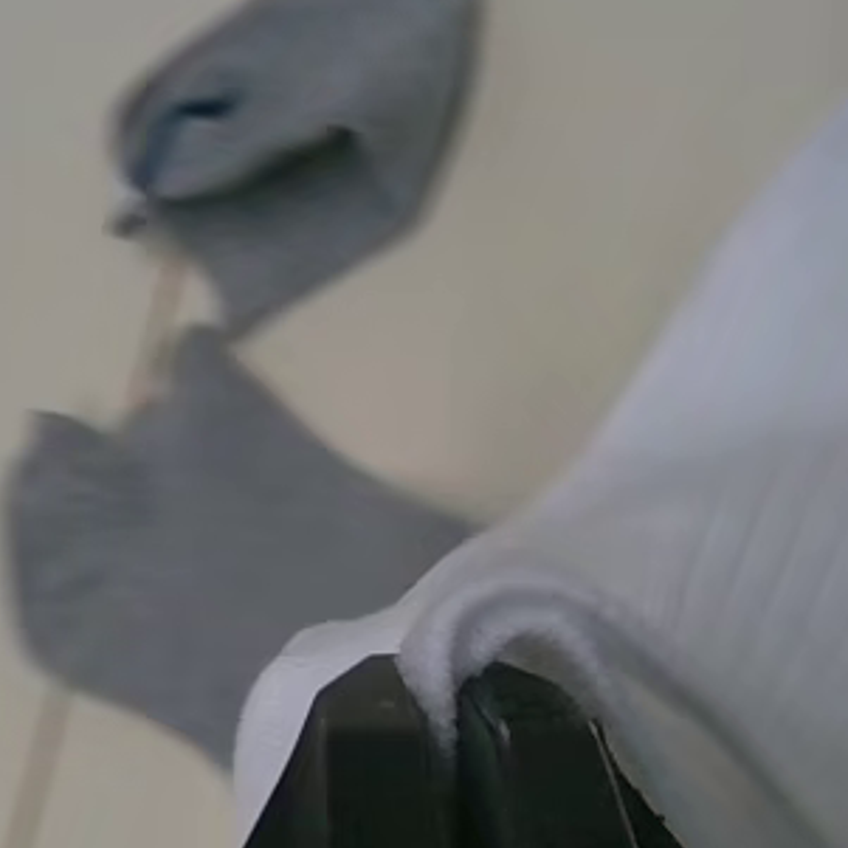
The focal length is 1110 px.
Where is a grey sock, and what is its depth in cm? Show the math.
Pixel: (187, 539)
Edge pixels: (88, 692), (295, 421)
Span in the image = √((295 − 88)² + (692 − 421)²) = 341 px
Real span ≈ 9.0 cm
Depth = focal length × real span / span in the image = 1110 × 9.0 / 341 = 29.3 cm
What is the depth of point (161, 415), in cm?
29.6
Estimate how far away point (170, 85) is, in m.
0.303
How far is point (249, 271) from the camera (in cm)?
28.7
